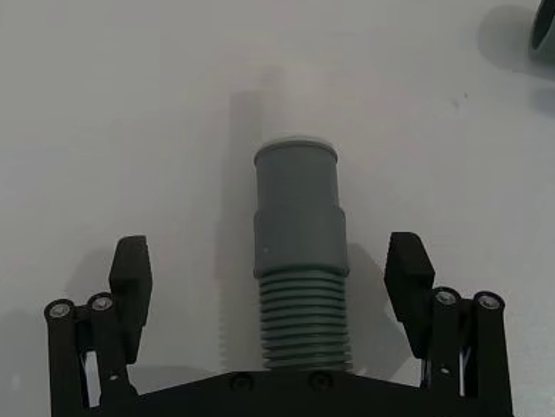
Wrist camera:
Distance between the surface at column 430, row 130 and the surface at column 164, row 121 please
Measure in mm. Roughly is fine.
~94 mm

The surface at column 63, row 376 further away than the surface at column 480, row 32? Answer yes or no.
no

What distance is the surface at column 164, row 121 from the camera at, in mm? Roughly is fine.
Close to 199 mm.

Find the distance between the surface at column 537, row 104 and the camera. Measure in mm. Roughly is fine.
205 mm.

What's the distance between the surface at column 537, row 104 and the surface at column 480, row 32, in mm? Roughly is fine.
About 35 mm, straight-line.

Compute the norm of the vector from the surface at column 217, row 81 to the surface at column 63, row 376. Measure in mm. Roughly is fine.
About 117 mm apart.

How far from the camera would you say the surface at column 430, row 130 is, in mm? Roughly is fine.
Close to 198 mm.

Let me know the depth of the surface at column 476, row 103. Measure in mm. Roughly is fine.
About 202 mm from the camera.

